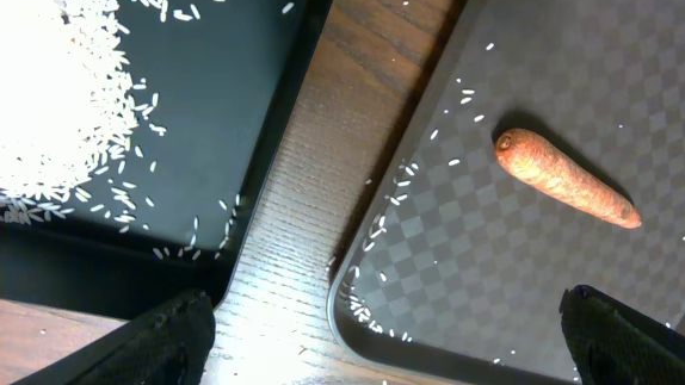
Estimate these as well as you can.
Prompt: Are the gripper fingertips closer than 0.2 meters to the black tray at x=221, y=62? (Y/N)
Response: Y.

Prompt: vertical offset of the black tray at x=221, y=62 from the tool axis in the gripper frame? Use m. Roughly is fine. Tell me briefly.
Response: Move the gripper 0.04 meters up.

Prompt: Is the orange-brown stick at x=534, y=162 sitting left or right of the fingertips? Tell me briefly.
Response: Right, I think.

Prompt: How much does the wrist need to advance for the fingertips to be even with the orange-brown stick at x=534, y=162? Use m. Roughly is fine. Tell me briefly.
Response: About 0.12 meters.

